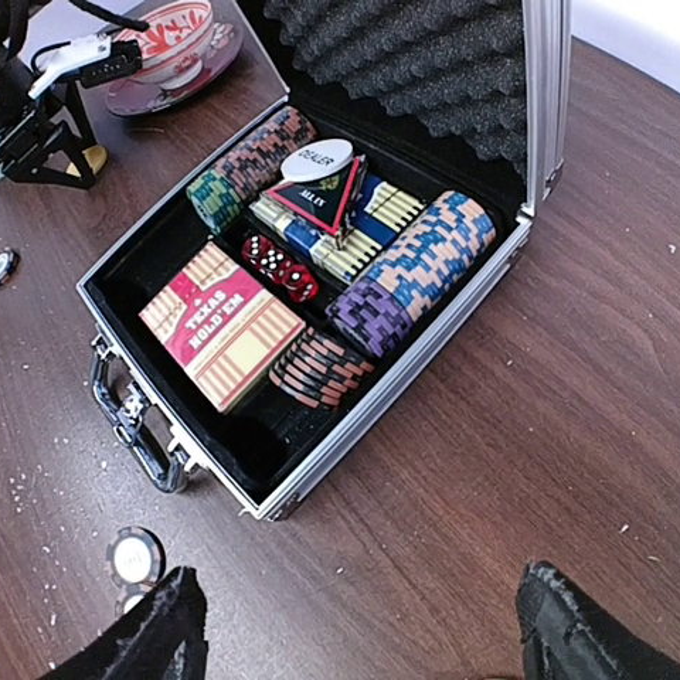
Report the horizontal and vertical correction that brings the gripper in line with the white DEALER disc at 320,159. (in cm) Answer in JSON. Positive means right and up.
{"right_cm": -2.3, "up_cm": 7.4}
Give me the side offset to the case at 446,88, measured from the fingertips. (in cm) Answer in JSON. Use signs: + is right.
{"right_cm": 4.4}
For the case at 446,88, give the up-or-down offset from the gripper's boresight in the wrist image. (in cm) Answer in JSON. Count up as positive.
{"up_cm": 11.4}
By how much should the gripper move forward to bring its tips level with the white DEALER disc at 320,159? (in cm) Answer in JSON.
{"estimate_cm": 23.8}
